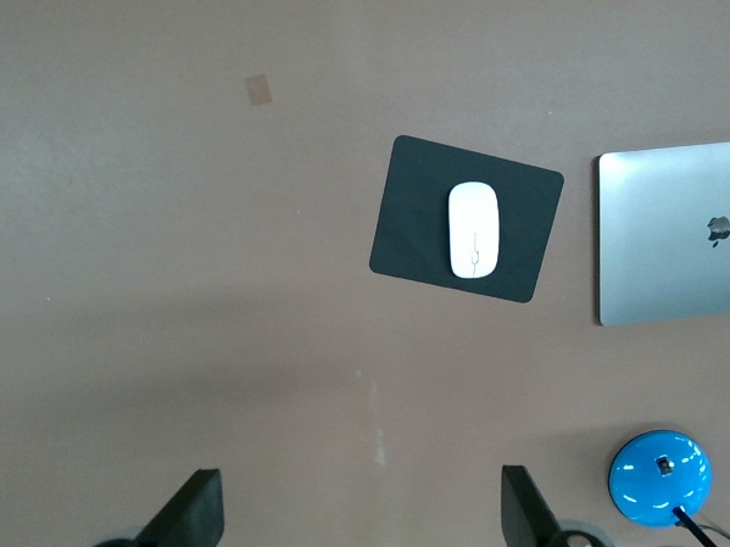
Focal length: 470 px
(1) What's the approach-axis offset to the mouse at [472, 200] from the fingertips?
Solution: 15.7 inches.
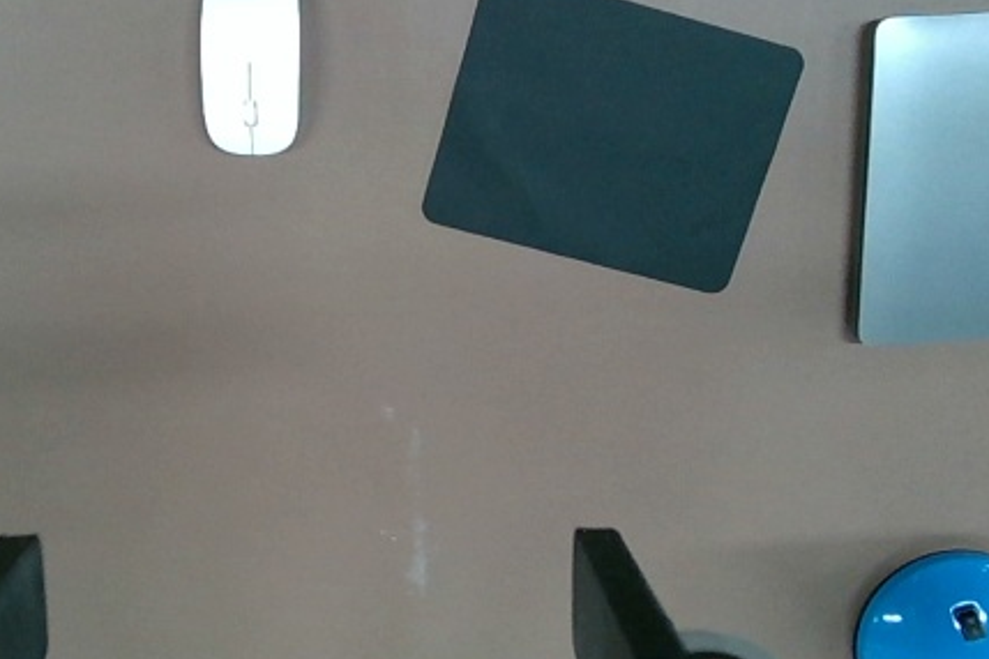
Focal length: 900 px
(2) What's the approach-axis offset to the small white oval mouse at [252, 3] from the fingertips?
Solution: 14.8 inches.
